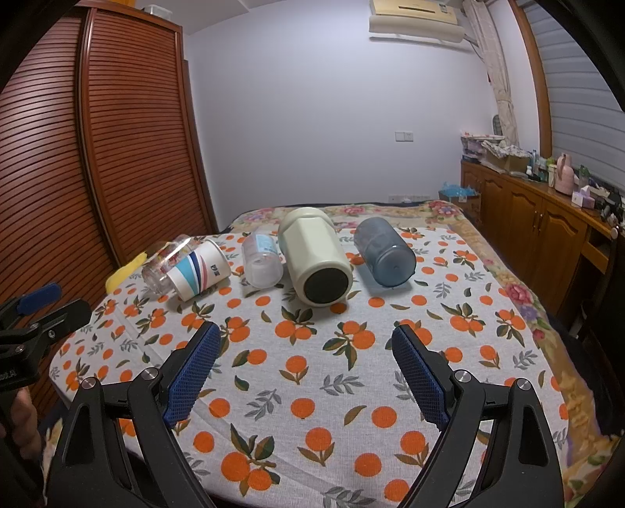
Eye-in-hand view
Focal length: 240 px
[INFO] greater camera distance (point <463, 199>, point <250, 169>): Point <250, 169>.
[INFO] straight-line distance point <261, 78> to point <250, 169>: 0.9 meters.
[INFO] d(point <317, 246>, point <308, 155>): 2.0 meters.
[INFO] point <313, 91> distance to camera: 1.7 meters.
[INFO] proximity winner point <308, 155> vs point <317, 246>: Point <317, 246>.
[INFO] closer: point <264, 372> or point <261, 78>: Point <264, 372>.
